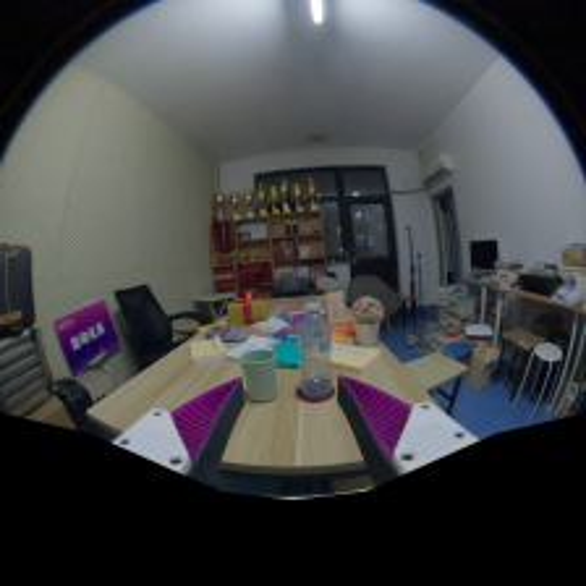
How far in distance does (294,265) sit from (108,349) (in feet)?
9.359

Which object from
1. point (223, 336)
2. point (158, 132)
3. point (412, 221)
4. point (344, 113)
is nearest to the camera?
point (223, 336)

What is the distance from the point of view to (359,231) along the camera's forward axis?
3620 millimetres

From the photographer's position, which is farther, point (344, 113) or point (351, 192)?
point (351, 192)

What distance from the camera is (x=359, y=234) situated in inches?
142.76

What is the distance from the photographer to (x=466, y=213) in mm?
2276

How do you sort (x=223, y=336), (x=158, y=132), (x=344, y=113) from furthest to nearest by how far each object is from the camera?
(x=344, y=113) > (x=158, y=132) > (x=223, y=336)

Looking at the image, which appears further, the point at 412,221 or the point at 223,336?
the point at 412,221

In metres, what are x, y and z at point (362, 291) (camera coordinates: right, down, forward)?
(0.944, 0.001, 3.088)

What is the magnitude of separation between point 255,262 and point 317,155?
217.6 cm

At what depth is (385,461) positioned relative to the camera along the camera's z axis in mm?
63

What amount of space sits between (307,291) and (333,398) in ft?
7.228

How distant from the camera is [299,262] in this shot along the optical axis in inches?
141.46

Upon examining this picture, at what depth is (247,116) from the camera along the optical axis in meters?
2.242

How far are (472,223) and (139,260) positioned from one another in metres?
3.963

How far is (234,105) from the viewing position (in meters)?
1.953

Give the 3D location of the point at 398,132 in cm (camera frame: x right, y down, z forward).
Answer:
(164.8, -251.4, 263.9)

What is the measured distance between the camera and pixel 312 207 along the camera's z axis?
3.375 metres

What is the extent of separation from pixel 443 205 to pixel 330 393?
403.0 cm

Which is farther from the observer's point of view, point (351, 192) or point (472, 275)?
point (351, 192)

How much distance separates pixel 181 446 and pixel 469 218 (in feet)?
11.118

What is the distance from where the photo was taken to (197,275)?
123.97 inches

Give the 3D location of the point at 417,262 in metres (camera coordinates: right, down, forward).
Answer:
(2.149, -0.502, 3.573)
